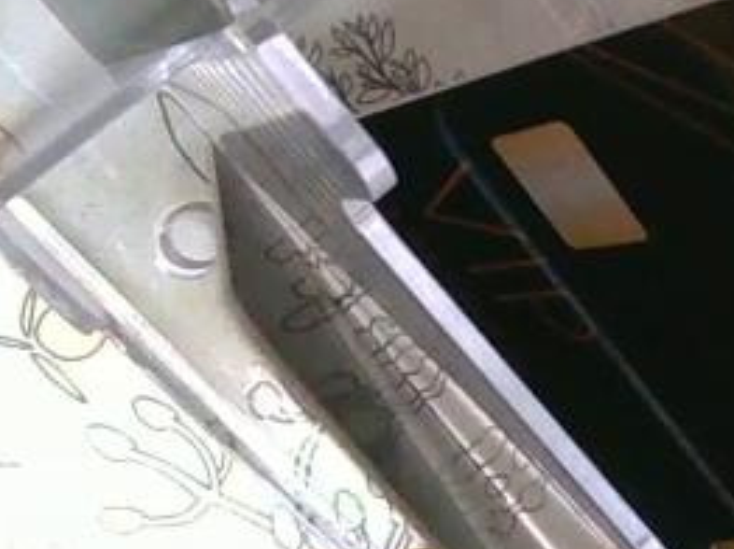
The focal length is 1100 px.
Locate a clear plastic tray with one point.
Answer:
(99,40)

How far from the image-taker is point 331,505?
13.3 centimetres

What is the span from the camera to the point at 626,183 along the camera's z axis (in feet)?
0.24

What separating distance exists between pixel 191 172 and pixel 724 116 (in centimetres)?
6.7

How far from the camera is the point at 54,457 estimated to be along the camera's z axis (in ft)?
0.41

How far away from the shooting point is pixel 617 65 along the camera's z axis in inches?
2.63

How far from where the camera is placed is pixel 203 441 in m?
0.13

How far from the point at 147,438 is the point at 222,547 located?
0.053ft

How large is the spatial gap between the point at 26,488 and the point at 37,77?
0.143 ft

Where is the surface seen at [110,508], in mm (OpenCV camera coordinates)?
(-27, 25, 129)

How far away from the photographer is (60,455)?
12.6 cm

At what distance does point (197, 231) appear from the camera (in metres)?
0.12

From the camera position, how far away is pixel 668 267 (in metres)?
0.08

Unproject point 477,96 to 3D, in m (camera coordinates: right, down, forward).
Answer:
(0.008, -0.013, 0.077)
